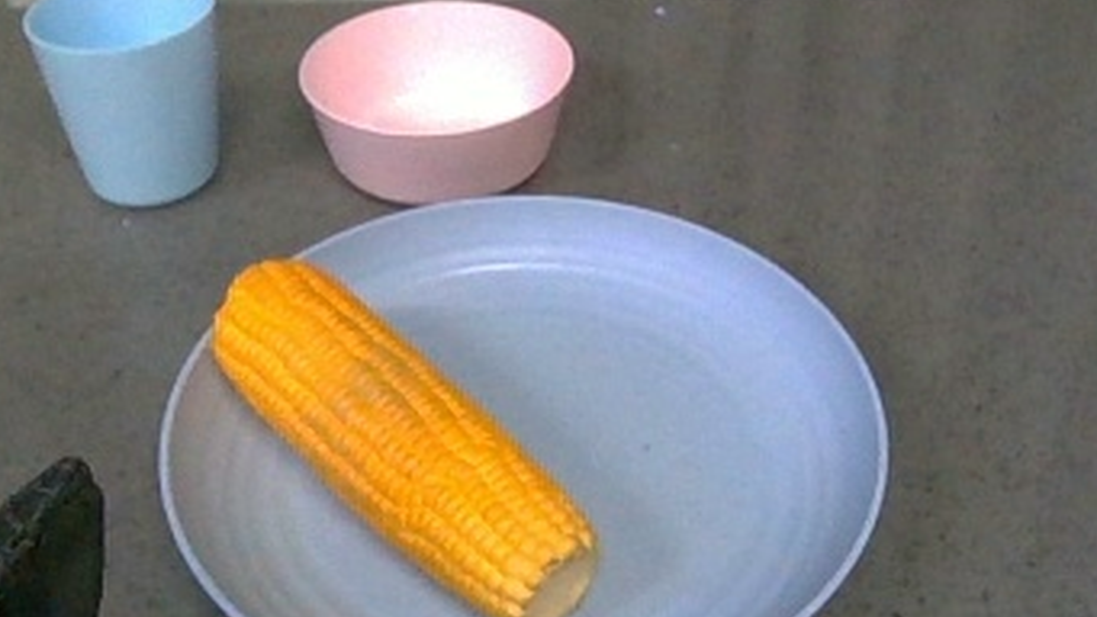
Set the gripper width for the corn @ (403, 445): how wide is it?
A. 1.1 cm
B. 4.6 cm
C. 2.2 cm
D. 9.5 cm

B

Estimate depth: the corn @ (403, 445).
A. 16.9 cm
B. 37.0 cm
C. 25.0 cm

B

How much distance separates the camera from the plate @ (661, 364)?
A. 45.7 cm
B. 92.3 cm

A

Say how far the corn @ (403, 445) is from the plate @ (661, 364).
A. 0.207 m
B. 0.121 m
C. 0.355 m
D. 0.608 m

B

